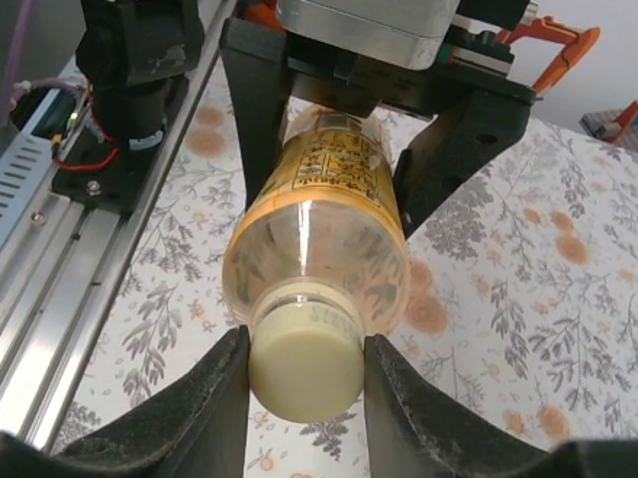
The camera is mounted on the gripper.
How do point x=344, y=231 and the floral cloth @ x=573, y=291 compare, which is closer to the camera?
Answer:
point x=344, y=231
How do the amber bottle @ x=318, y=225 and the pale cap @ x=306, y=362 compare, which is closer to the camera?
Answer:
pale cap
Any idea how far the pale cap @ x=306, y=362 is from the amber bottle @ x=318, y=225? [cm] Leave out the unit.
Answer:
4.5
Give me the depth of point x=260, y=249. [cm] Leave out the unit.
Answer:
16.8
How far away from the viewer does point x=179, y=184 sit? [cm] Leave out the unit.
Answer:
52.6
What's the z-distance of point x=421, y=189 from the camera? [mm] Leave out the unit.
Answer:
231
